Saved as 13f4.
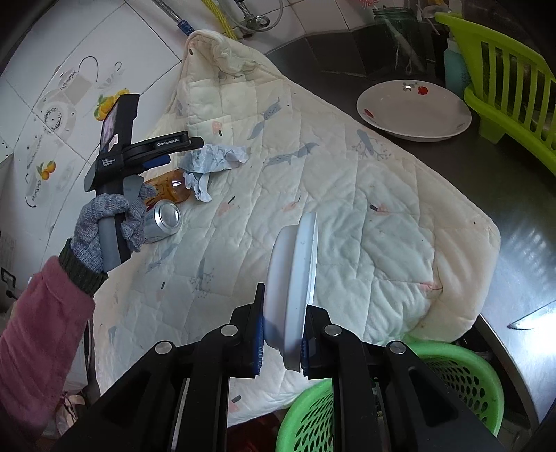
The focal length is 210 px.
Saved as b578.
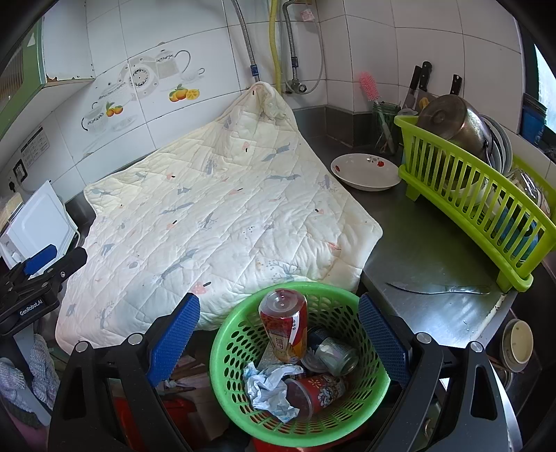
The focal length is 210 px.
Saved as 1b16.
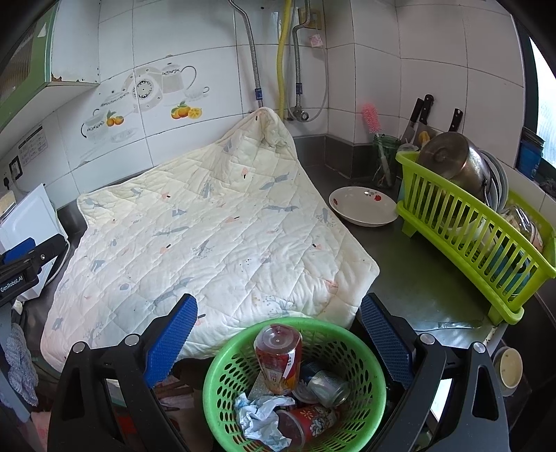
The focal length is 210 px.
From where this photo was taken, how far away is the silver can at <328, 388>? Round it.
Maybe 30 centimetres.
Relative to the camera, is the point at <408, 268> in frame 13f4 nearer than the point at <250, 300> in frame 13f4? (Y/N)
Y
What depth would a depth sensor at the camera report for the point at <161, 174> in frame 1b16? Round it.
59 centimetres or so.
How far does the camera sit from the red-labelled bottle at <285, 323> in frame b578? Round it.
I'd estimate 29 centimetres.
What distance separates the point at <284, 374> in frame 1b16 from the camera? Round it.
29 centimetres.
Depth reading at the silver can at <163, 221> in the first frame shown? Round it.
About 32 centimetres.
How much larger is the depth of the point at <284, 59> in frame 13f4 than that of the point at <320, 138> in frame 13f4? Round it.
The point at <284, 59> in frame 13f4 is 12 centimetres farther back.
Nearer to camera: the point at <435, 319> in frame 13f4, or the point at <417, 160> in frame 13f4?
The nearer one is the point at <435, 319> in frame 13f4.
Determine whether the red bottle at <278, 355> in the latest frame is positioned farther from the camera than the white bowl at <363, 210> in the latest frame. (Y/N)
N
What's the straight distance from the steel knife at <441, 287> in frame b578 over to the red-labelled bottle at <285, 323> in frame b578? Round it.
26 centimetres or so.
